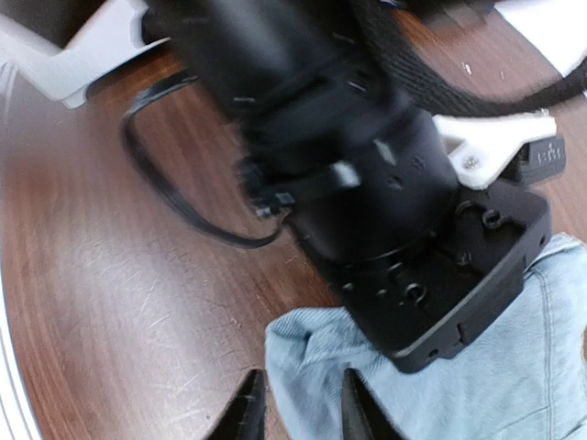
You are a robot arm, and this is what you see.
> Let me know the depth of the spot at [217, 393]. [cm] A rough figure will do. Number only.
18
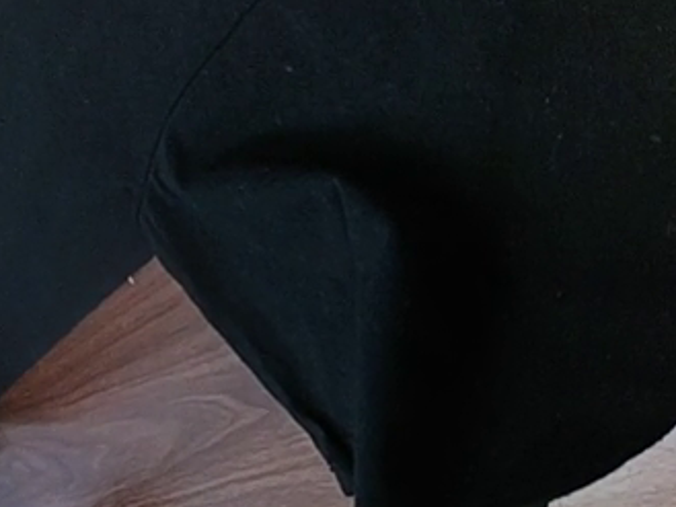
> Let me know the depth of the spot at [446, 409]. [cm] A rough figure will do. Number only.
17
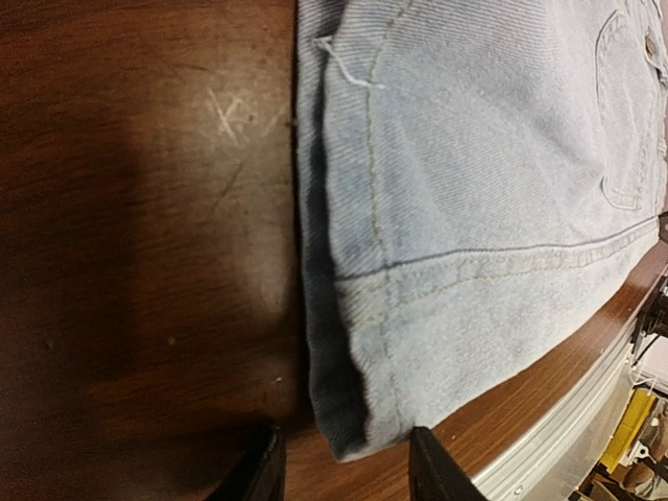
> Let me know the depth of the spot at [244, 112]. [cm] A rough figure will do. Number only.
7
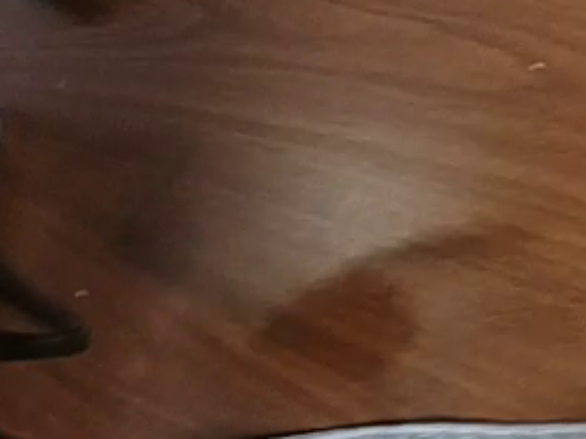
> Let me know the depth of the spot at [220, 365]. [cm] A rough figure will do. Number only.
36
